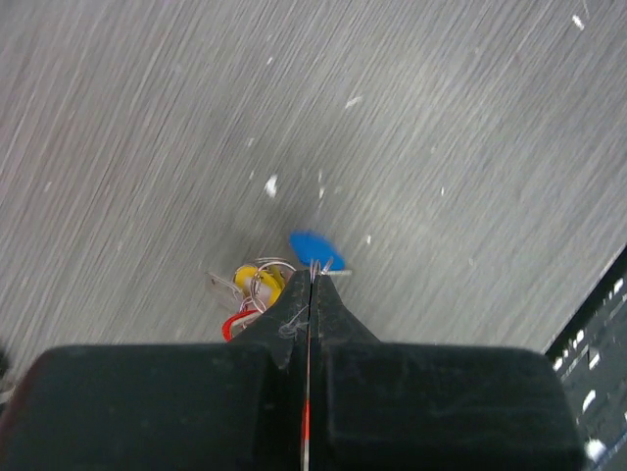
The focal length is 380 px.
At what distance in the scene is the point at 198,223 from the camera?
0.728ft

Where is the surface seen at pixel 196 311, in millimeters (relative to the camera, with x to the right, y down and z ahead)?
(-70, 44, 230)

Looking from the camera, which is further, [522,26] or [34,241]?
[34,241]

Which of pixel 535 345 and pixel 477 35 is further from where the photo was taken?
pixel 535 345

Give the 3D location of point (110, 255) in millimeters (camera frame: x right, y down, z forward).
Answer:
(-121, 11, 226)

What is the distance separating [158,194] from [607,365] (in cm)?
28.6

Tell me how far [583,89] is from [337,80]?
0.133 meters

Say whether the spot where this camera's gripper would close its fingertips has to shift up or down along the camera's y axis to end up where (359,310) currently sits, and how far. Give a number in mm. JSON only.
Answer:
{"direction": "down", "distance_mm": 26}

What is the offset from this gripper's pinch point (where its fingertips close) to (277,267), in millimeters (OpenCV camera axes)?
(-18, 0, 73)

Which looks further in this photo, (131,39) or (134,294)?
(134,294)

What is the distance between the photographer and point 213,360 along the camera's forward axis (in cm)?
3.5

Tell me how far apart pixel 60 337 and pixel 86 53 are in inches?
6.61

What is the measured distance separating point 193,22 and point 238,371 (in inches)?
8.63

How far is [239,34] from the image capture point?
20.5cm

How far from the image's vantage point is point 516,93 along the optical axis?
0.677 feet

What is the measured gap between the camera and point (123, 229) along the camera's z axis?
22.4 centimetres

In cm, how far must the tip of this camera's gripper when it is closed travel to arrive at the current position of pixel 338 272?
7.4

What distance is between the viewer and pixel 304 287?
0.416 ft

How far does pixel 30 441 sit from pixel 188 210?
7.85 inches

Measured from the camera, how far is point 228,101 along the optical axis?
211mm

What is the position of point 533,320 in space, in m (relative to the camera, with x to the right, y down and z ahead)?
(0.131, 0.049, 0.226)

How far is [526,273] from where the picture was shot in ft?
0.727

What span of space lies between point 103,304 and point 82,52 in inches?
5.68

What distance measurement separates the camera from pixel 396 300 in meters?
0.226

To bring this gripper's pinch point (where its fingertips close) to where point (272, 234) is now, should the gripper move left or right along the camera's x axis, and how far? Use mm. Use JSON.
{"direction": "left", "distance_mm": 21}
